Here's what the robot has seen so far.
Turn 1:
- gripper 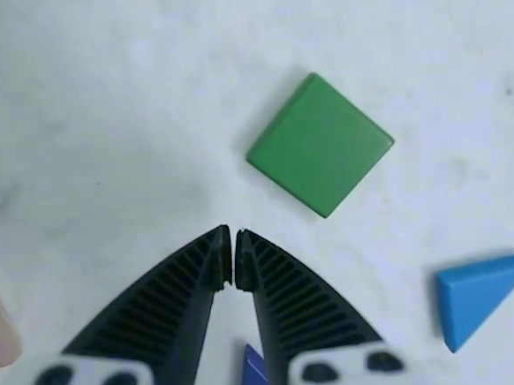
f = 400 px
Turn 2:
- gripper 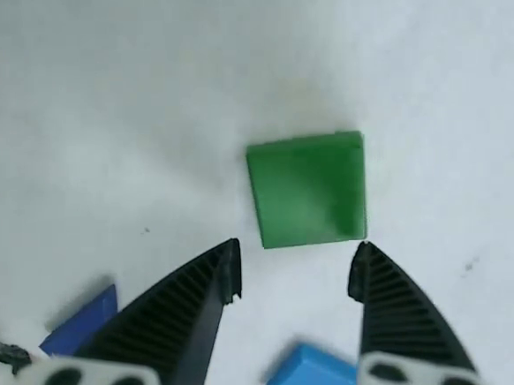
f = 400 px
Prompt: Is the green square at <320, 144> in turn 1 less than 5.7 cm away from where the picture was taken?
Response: no

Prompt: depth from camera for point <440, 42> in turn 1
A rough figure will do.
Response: Point <440, 42> in turn 1 sits about 13 cm away.

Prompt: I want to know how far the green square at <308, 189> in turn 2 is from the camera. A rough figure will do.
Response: Estimated at 14 cm.

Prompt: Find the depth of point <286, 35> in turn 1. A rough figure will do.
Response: 13 cm or so.

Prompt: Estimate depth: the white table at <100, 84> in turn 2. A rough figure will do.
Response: Somewhere near 13 cm.

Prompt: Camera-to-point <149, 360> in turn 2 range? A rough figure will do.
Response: The depth is 8 cm.

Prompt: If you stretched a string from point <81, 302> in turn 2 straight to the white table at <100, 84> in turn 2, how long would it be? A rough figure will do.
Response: Straight line: 9 cm.

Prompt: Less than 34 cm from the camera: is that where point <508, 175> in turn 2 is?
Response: yes

